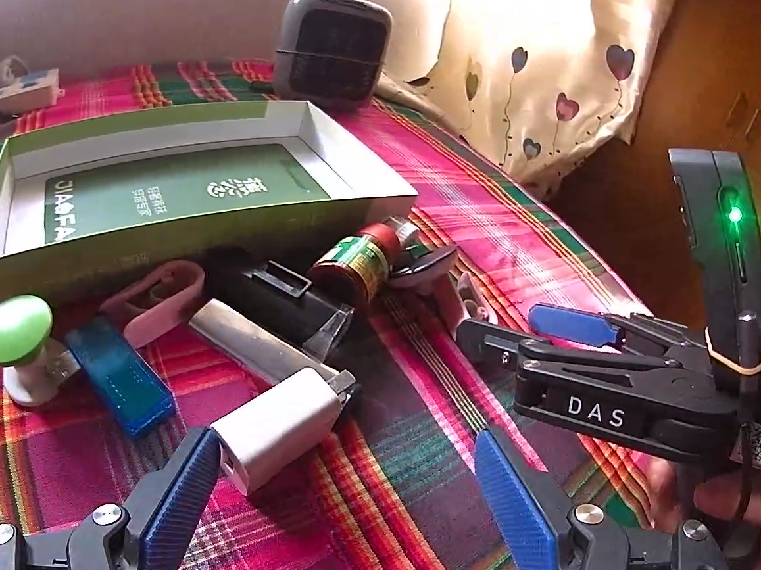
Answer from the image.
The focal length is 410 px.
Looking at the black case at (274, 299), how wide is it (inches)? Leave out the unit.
1.1
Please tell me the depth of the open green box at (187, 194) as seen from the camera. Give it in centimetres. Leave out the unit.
23.1
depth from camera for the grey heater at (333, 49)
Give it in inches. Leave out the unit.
13.8
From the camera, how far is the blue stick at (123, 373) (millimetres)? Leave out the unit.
135
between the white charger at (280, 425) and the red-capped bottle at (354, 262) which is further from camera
red-capped bottle
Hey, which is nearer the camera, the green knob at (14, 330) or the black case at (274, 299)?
green knob
